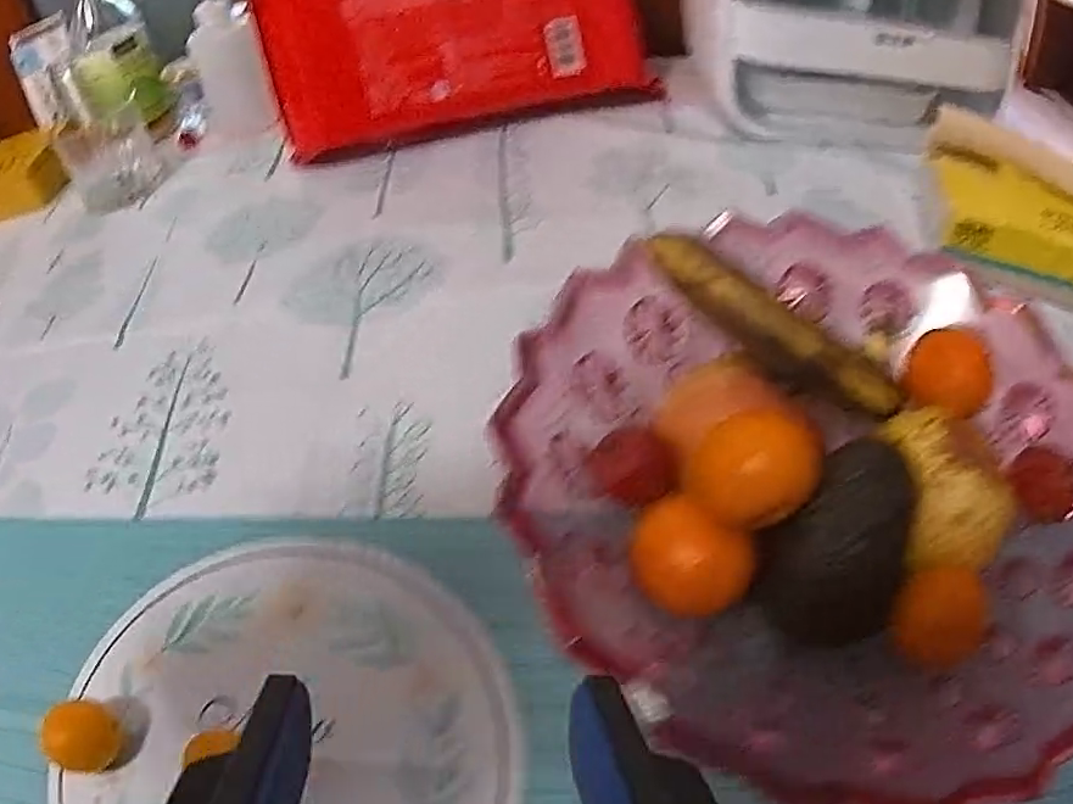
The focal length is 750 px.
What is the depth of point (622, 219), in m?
0.432
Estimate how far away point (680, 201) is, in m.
0.435
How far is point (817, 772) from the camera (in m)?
0.179
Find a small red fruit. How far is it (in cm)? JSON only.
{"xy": [629, 467], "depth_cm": 25.6}
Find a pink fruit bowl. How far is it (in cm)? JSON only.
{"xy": [859, 730], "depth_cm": 20.9}
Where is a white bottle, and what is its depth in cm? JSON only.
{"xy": [223, 43], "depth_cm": 51.8}
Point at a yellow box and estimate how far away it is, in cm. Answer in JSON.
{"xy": [6, 180], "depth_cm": 57.0}
